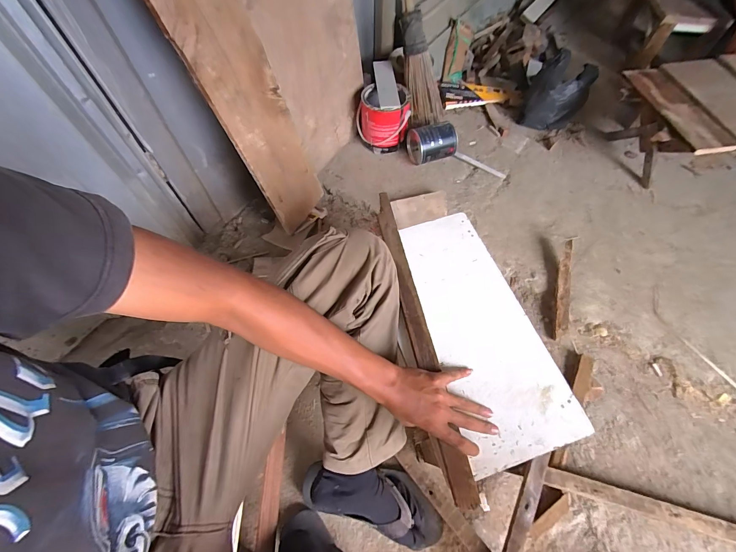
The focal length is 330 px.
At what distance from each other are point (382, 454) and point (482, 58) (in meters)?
1.47

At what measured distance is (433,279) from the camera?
59.1 centimetres

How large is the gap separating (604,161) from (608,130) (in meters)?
0.16

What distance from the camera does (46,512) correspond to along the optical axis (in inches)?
8.76

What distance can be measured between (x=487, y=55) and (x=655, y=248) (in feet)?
3.17

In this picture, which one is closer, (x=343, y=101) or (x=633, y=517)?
(x=633, y=517)

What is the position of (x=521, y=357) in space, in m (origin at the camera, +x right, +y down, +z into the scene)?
(0.244, 0.130, 0.518)

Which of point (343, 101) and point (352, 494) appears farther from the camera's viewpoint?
point (343, 101)

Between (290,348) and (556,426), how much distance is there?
39.1cm

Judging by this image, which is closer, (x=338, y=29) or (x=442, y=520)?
(x=442, y=520)

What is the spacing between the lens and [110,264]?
240 millimetres

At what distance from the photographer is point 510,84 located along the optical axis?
1291 millimetres

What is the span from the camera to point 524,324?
0.55m

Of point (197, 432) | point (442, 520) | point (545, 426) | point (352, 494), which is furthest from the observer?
point (442, 520)

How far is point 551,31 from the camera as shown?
4.831 ft

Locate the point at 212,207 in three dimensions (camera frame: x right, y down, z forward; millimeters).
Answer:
(-448, -197, 943)

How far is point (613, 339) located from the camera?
79.8 cm

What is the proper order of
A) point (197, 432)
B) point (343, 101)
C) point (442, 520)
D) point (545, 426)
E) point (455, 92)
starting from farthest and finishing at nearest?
point (455, 92) > point (343, 101) > point (442, 520) > point (545, 426) > point (197, 432)

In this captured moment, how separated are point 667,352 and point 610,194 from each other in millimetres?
489

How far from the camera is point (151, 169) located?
29.76 inches

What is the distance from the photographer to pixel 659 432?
702 millimetres

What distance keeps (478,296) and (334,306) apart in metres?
0.27

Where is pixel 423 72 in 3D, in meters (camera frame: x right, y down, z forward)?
(0.178, -0.649, 1.040)
